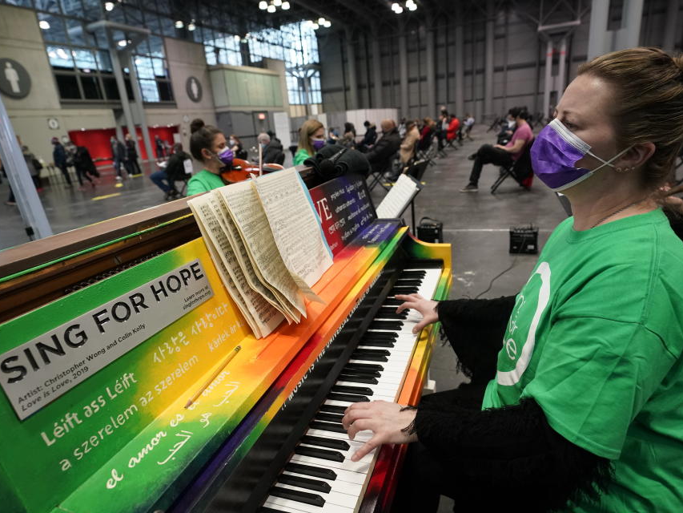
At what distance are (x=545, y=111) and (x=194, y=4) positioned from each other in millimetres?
21521

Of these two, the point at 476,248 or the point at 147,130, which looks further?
the point at 147,130

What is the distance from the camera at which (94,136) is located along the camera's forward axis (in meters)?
19.1

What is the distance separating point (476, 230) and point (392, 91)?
27.1m

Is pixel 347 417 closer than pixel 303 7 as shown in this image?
Yes

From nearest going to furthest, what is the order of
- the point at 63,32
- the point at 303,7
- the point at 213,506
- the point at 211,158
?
the point at 213,506
the point at 211,158
the point at 63,32
the point at 303,7

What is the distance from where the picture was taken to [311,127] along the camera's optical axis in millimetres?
5937

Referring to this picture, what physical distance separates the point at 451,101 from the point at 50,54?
24.0 meters

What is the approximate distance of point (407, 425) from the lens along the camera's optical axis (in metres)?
1.05

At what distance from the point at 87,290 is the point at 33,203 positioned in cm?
439

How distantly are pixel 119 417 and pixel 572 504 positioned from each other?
114 centimetres

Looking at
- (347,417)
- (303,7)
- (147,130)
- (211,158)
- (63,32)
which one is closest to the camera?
(347,417)

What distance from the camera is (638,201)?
106cm

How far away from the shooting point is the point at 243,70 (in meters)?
25.0

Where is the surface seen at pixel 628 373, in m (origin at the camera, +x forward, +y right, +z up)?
(0.81, 0.58, -0.24)

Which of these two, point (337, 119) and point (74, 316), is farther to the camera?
point (337, 119)

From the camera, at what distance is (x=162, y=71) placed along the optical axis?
21339mm

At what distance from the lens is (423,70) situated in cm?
2900

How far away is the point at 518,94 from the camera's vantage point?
2725 cm

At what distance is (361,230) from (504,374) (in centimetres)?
127

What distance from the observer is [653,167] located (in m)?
1.04

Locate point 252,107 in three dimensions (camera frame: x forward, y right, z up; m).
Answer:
(25.93, -5.90, 9.83)

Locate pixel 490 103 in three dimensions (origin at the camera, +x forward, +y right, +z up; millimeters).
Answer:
(27524, 10311, 10637)
